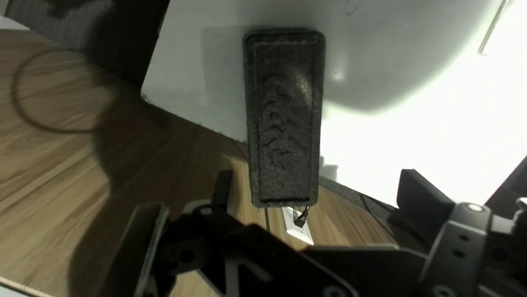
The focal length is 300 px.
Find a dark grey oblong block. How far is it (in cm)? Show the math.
Location: (284, 119)
Edge pixels: (246, 117), (321, 117)
Apparent span = 321 - 246 = 75 px
Actual span ≈ 4.9 cm
Distance from the camera = focal length * actual span / apparent span = 300 * 4.9 / 75 = 19.6 cm
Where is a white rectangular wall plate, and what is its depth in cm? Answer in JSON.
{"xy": [300, 233], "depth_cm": 77.6}
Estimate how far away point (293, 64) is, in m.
0.187
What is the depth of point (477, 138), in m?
0.240
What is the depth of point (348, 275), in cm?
8.0
